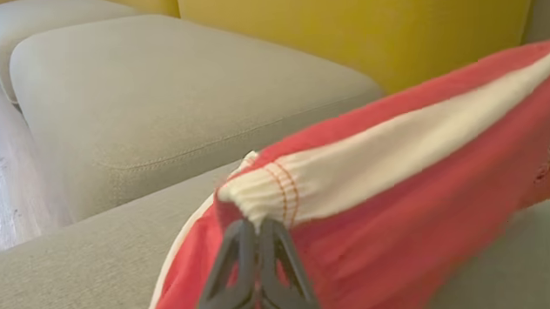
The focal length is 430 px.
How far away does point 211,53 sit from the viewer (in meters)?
0.959

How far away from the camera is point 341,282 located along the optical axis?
0.131 metres

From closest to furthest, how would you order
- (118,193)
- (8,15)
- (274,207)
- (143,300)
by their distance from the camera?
(274,207)
(143,300)
(118,193)
(8,15)

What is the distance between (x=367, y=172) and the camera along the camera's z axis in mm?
130

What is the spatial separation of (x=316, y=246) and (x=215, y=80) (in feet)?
2.233

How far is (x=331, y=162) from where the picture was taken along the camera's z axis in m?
0.120

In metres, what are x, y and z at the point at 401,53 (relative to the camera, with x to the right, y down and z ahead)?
(0.235, -0.187, 0.829)

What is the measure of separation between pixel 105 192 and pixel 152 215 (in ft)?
0.736

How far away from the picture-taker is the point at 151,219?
0.382 meters

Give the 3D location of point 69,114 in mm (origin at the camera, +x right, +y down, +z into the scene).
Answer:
(-356, -70, 731)

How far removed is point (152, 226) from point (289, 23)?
82.0 cm

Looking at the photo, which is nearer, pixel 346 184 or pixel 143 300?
pixel 346 184

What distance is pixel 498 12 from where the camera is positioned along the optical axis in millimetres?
840

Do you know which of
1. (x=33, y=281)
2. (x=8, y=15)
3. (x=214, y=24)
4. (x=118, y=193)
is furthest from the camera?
(x=8, y=15)

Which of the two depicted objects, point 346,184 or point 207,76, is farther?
point 207,76

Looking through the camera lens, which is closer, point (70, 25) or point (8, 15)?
point (70, 25)

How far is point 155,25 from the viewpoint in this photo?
128.7 centimetres

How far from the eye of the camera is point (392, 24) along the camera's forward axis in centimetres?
83.0

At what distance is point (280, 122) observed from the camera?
68.8cm

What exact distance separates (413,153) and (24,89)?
112.3 centimetres

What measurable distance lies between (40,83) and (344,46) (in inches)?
26.36

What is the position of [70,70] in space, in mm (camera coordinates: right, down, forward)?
(-449, -183, 932)
